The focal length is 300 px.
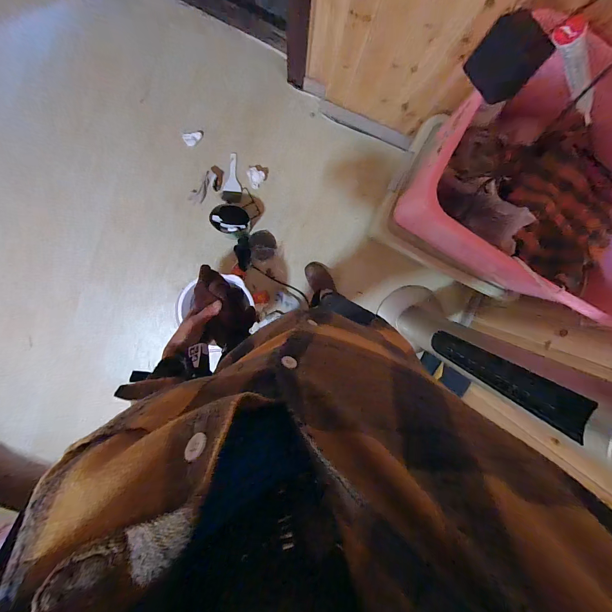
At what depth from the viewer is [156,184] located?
1236 mm

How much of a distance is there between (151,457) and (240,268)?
3.980ft

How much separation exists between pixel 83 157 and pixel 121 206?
21.6 centimetres

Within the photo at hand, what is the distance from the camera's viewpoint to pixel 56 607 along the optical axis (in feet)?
0.311

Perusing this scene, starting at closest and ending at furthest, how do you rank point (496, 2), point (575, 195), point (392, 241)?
point (496, 2) < point (575, 195) < point (392, 241)

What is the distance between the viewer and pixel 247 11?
130.2 cm

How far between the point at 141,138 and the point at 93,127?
0.572 feet

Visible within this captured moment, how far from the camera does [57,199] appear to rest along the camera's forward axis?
1.143 m

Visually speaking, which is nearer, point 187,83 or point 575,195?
point 575,195

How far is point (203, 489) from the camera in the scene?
0.110 meters

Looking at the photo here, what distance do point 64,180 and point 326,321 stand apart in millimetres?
1366

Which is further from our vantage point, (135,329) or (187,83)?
(135,329)

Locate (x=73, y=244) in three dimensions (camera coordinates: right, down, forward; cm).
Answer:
(-94.1, -24.8, 120.2)

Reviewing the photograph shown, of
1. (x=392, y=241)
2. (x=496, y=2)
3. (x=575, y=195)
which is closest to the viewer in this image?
(x=496, y=2)

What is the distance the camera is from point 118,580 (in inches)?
4.02

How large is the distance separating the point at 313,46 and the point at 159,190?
2.562ft

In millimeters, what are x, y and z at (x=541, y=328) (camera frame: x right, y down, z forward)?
(771, 72, 972)

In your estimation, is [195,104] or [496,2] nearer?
[496,2]

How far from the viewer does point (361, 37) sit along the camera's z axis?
0.808 meters

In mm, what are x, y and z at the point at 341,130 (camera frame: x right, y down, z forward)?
(149, -739, 1250)

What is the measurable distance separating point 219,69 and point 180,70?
153mm

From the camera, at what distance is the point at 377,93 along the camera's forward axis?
103.7 centimetres

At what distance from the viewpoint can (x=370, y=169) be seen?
1299 millimetres
